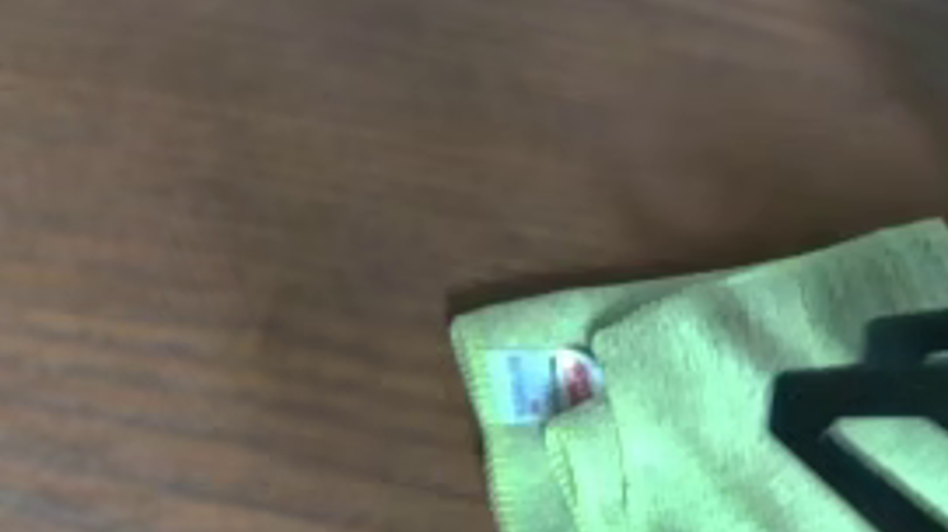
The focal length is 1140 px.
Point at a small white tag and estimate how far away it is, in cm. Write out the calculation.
Position in the image: (547, 379)
Edge pixels: (494, 386), (603, 386)
Size in pixels = 603 - 494 = 109 px
Actual size: about 3.1 cm
Distance from the camera = focal length * actual size / size in pixels = 1140 * 3.1 / 109 = 32.4 cm
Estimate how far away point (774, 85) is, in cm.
39.2
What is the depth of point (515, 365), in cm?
31.5
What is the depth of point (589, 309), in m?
0.326
